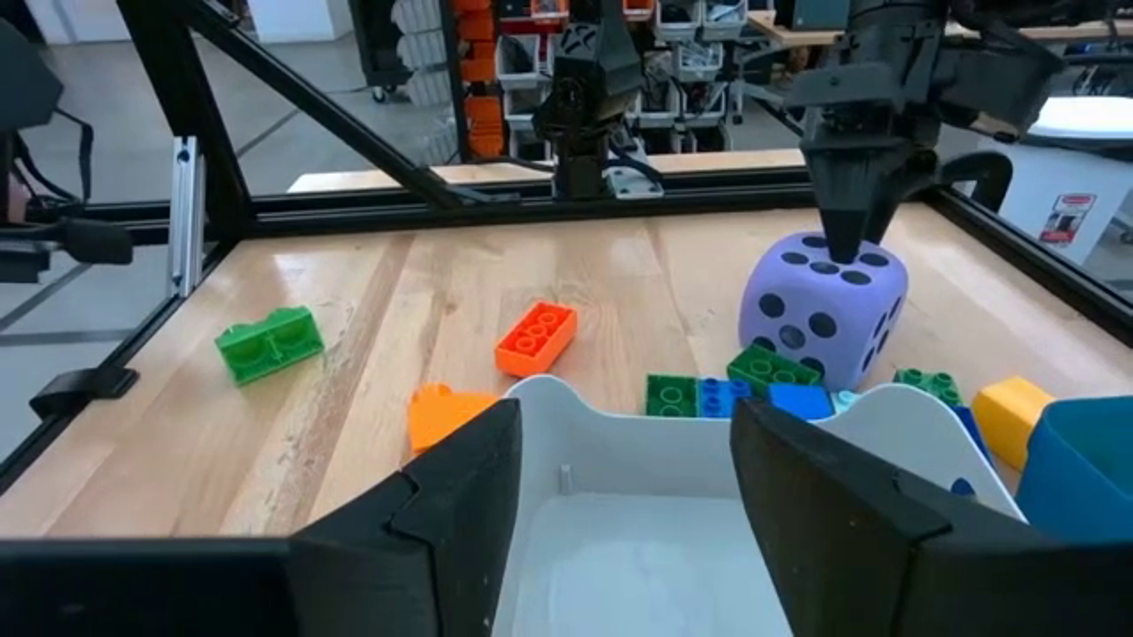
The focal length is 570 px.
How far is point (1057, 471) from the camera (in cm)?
24.8
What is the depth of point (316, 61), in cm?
464.5
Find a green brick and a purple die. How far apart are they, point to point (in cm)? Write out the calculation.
Green brick: at (266, 345), depth ≈ 40.0 cm
Purple die: at (820, 308), depth ≈ 34.9 cm
Offset in the image plane ≈ 36.7 cm
Depth offset = 40.0 - 34.9 = 5.1 cm
Straight-line distance = √(offset in the image plane² + depth offset²) = √(36.7² + 5.1²) = 37.1 cm
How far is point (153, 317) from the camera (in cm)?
46.8
